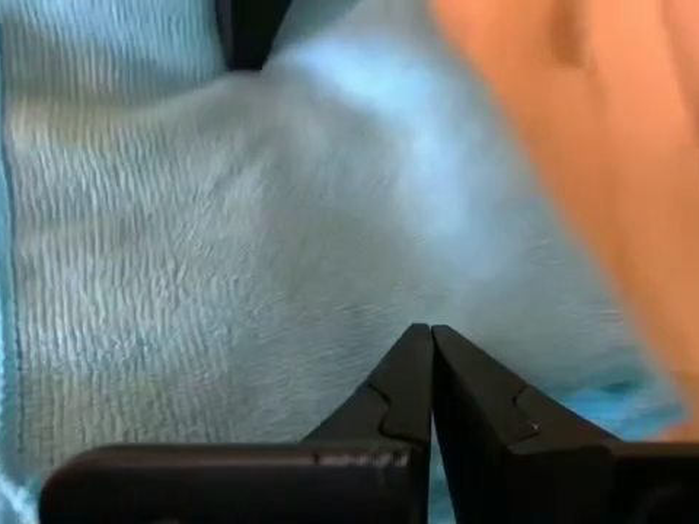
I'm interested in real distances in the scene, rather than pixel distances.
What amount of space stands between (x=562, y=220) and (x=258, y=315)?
9.2 centimetres

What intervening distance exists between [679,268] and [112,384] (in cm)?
16.8

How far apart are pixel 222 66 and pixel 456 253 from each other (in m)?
0.100

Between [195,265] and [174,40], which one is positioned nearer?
[195,265]

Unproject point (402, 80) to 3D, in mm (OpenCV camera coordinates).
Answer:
(18, -61, 159)

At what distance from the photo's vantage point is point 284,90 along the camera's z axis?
0.160 meters

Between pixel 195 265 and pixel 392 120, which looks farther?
pixel 392 120

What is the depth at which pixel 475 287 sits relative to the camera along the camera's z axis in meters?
0.129

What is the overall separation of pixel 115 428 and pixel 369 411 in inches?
3.01

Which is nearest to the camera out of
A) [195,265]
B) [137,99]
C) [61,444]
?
[61,444]

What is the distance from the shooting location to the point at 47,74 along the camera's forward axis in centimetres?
15.5

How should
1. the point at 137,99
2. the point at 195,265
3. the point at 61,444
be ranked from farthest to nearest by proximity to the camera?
the point at 137,99, the point at 195,265, the point at 61,444

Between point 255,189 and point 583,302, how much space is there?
9.9 centimetres

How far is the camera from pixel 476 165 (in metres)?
0.145

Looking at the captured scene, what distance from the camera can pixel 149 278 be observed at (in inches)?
5.09

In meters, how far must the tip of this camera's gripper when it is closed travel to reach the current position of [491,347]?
0.021

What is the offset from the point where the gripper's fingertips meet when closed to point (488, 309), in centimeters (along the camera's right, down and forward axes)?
(1.8, -0.7, 1.8)

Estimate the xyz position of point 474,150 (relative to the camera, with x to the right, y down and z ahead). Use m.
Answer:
(0.040, -0.036, 0.148)

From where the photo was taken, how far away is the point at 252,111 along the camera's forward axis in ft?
0.508

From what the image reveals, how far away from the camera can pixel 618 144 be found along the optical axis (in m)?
0.167

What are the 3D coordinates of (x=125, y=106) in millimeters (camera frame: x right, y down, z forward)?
(-69, -48, 153)

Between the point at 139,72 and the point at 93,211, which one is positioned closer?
the point at 93,211

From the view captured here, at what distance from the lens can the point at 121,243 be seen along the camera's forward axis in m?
0.133

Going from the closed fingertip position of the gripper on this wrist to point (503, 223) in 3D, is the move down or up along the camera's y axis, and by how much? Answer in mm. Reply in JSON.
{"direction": "up", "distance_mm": 32}

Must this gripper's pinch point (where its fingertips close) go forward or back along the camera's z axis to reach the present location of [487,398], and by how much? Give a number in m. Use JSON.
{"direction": "back", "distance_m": 0.040}

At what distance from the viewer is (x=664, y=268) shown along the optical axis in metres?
0.143

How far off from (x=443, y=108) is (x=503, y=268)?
59mm
